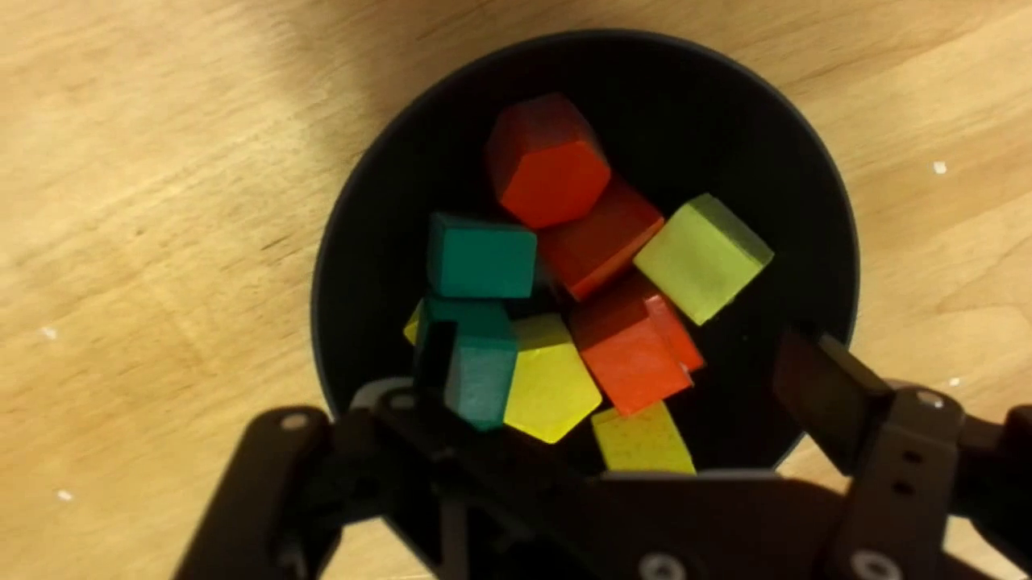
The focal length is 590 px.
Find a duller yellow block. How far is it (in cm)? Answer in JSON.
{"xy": [642, 445], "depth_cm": 22.2}
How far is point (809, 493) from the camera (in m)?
0.094
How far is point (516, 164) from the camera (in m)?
0.187
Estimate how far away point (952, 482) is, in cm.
8.8
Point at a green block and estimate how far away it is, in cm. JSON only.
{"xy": [481, 252], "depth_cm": 19.4}
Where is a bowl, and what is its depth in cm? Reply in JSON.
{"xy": [700, 130], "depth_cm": 20.7}
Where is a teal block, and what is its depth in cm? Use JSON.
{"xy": [485, 351], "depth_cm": 18.0}
